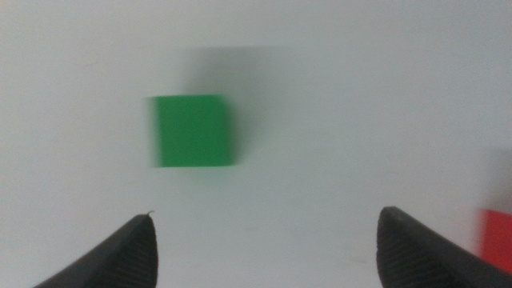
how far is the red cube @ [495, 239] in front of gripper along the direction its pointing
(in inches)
4.5 inches from the fingertips.
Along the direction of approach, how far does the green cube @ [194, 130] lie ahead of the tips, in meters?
Around 0.128 meters to go.
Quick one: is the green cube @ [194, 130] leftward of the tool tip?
yes
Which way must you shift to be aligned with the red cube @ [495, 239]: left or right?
Going by the photo, right.
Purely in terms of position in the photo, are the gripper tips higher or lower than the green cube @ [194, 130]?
In the photo, the gripper tips appear lower than the green cube @ [194, 130].
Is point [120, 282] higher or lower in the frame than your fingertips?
In the frame, point [120, 282] appears lower than the fingertips.
